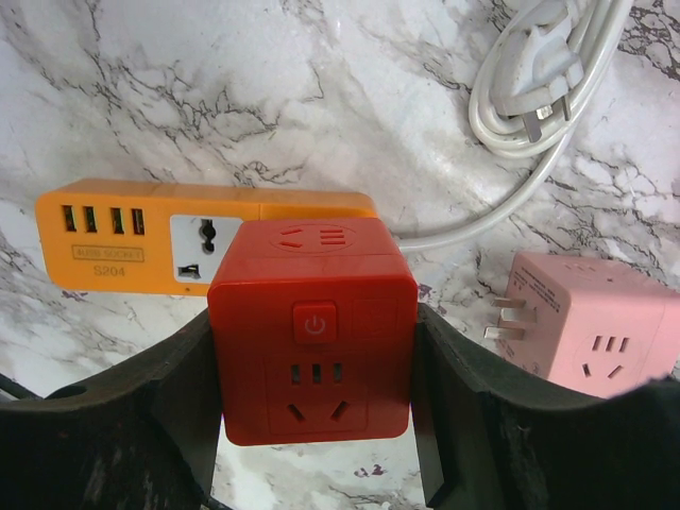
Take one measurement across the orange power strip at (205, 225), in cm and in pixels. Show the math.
Physical size ~ 5.4 cm
Edges: (202, 294), (207, 186)
Apparent size = sqrt((207 - 202)**2 + (294 - 186)**2) = 108 px
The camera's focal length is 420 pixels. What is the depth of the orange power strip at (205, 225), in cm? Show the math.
Distance = focal length * physical size / apparent size = 420 * 5.4 / 108 = 21.0 cm
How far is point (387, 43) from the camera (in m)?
0.196
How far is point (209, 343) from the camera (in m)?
0.115
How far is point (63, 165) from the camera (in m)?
0.212
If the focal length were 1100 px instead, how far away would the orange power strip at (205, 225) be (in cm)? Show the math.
Distance = focal length * physical size / apparent size = 1100 * 5.4 / 108 = 55.0 cm
